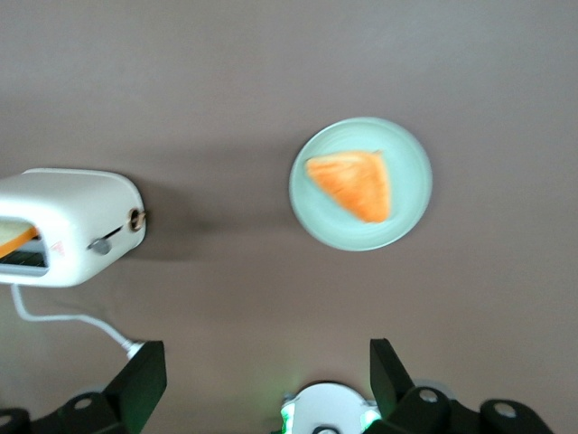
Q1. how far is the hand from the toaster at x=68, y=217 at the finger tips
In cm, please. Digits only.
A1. 40.4

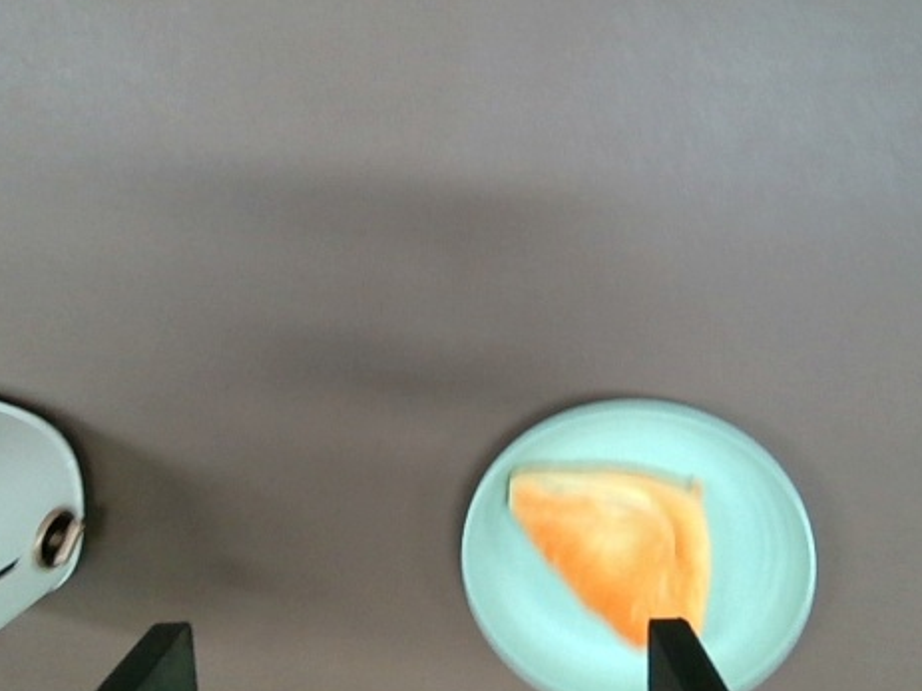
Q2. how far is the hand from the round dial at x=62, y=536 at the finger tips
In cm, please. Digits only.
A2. 41.9

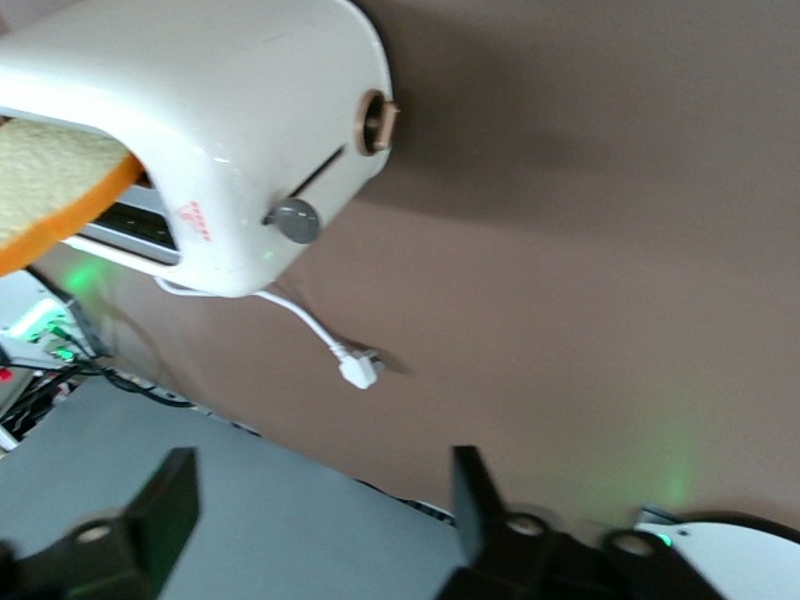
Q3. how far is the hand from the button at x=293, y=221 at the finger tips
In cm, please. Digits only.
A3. 12.3

